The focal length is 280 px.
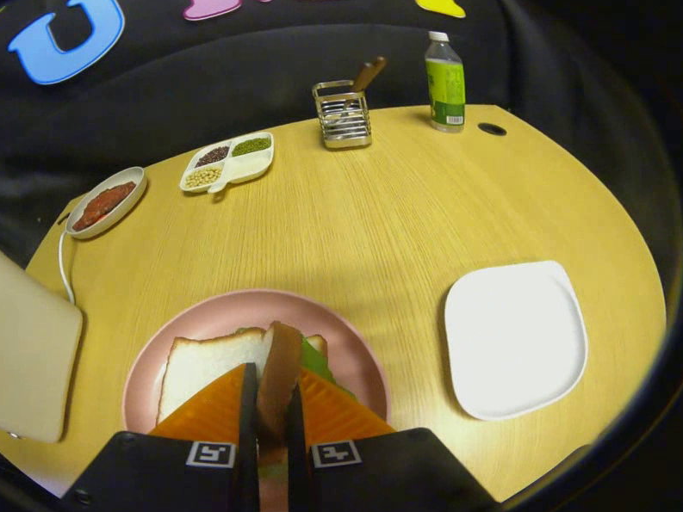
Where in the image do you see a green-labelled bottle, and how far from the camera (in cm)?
(445, 81), 33.6 cm

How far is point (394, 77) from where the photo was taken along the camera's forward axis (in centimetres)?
50.4

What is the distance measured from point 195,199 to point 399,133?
355mm

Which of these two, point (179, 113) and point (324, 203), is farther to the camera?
point (179, 113)

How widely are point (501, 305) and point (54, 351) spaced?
43.8 centimetres

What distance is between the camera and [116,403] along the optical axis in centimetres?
17.1

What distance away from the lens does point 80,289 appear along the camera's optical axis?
0.272m

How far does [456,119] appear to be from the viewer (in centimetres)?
39.3

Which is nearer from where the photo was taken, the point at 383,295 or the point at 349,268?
the point at 383,295

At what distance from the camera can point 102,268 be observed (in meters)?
0.297

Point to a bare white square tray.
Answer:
(515, 337)

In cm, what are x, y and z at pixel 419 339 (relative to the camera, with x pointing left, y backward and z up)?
(-6.6, -21.3, -7.5)

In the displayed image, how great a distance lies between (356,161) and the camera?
38.8 cm

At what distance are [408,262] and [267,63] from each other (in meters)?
0.509

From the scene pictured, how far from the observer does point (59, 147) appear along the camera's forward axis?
38.0 centimetres

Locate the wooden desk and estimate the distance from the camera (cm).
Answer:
(370, 212), 31.4 cm

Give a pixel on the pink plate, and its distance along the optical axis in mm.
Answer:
[357, 350], 194 mm

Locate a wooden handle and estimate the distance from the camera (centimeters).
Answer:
(369, 73), 27.5 centimeters

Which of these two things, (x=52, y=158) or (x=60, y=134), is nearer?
(x=60, y=134)

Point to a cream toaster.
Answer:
(9, 345)

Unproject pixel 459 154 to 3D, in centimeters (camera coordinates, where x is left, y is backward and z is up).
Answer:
(-18.7, -37.7, 17.1)

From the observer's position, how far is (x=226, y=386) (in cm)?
10.8

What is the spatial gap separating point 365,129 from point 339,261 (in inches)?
9.97
